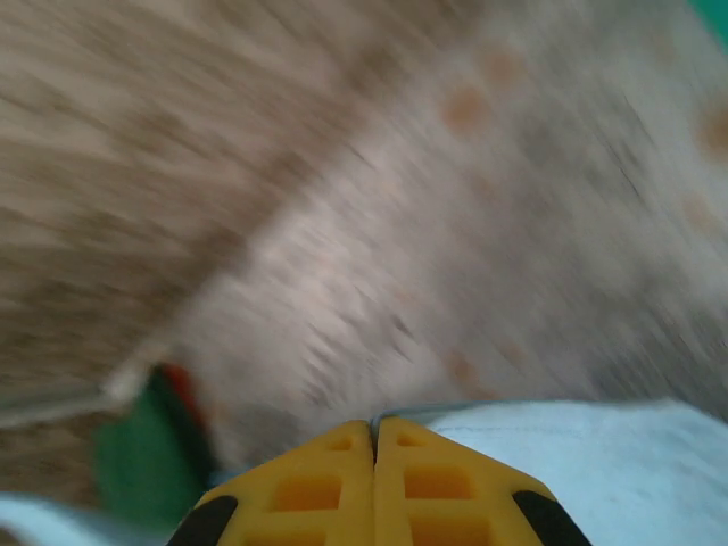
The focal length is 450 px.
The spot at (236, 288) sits 55.2 cm from the camera.
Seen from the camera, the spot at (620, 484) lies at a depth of 28.4 cm.
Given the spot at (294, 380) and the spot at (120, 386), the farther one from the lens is the spot at (120, 386).
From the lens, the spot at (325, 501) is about 7.3 cm away.
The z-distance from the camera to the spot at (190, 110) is 36.0 cm.
